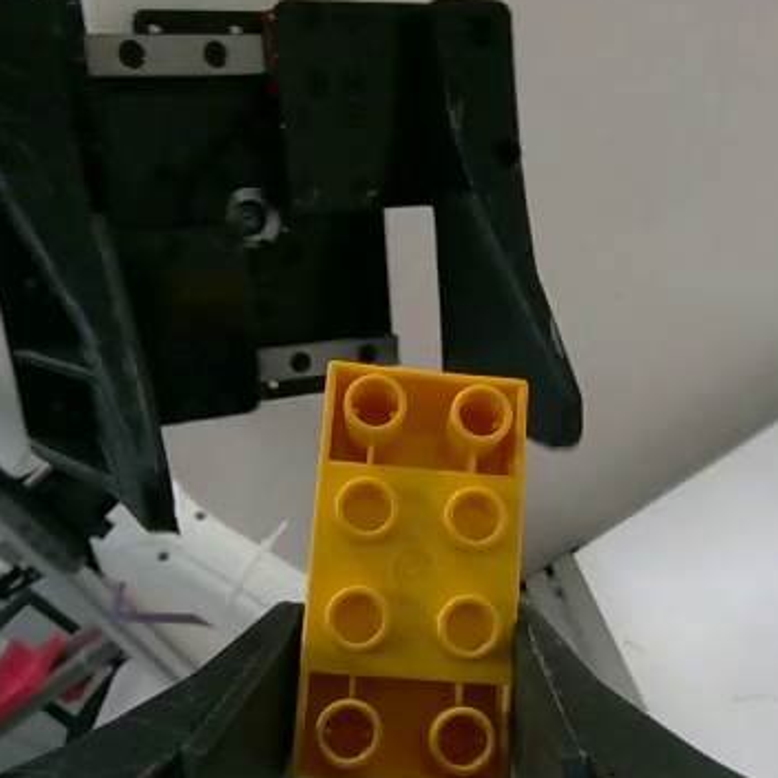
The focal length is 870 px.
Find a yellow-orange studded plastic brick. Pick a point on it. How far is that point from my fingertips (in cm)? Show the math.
Where the fingertips would meet: pixel (405, 622), depth ≈ 14.9 cm
Yellow-orange studded plastic brick: pixel (416, 529), depth ≈ 13.0 cm
Ahead = object depth − fingertip depth = 13.0 − 14.9 = -1.9 cm
Right of the fingertips ≈ 0.2 cm
Down from the fingertips ≈ -1.6 cm
Straight-line distance = √(ahead² + right² + down²) = √((-1.9)² + 0.2² + (-1.6)²) = 2.5 cm
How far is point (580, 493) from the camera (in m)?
0.817
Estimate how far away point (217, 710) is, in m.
0.095
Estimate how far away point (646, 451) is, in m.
0.806
